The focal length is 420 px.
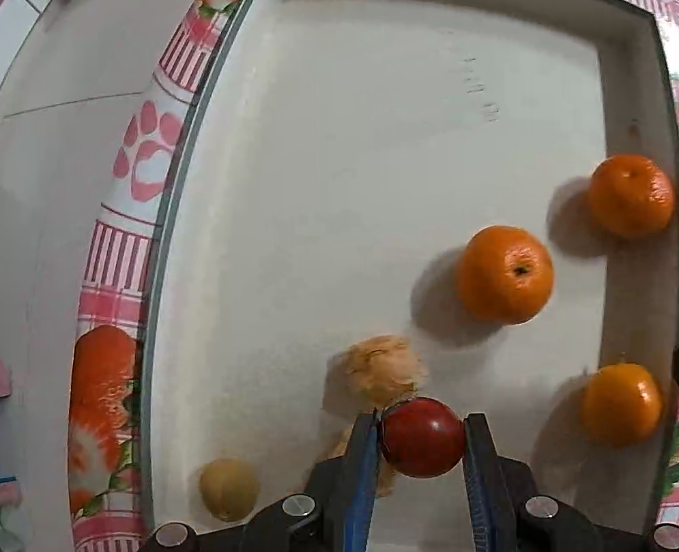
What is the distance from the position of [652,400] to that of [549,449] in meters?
0.051

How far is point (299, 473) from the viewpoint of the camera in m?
0.164

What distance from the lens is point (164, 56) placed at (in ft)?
0.539

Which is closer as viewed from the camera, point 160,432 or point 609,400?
point 609,400

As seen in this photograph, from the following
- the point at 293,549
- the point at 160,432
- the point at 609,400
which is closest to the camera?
the point at 293,549

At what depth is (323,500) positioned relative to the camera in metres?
0.081

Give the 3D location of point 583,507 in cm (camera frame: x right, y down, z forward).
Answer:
(10.8, 10.6, 14.8)

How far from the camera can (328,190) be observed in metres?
0.182

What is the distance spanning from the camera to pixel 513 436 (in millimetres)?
157

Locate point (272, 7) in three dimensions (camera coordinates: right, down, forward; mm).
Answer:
(-44, -147, 197)

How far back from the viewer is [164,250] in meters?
0.154

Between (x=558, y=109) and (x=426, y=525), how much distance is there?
20.6 centimetres

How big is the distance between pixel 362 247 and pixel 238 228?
56 mm

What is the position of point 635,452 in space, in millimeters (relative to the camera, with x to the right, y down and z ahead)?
(125, 75, 136)

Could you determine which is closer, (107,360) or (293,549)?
(293,549)

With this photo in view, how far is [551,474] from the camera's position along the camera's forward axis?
0.152 meters

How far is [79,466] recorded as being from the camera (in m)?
0.147

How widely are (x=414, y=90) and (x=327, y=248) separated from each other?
0.285 ft

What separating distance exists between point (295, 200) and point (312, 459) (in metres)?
0.110

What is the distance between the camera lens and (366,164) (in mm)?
182

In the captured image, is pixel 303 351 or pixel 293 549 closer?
pixel 293 549

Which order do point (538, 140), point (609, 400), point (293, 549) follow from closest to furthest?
1. point (293, 549)
2. point (609, 400)
3. point (538, 140)

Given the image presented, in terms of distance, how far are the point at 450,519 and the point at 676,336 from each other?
0.125 metres
